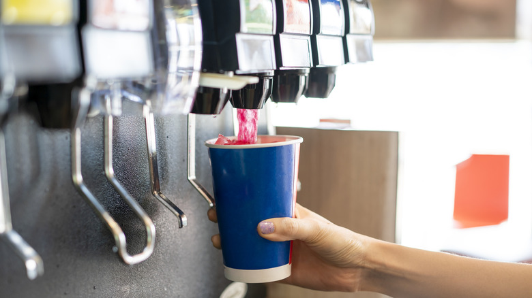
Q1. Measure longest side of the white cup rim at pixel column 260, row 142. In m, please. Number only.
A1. 0.097

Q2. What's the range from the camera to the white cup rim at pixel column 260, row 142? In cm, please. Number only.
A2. 77.1

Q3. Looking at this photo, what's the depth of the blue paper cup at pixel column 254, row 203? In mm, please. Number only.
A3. 685

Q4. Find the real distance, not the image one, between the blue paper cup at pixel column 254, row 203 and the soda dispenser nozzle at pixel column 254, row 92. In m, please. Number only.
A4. 0.101

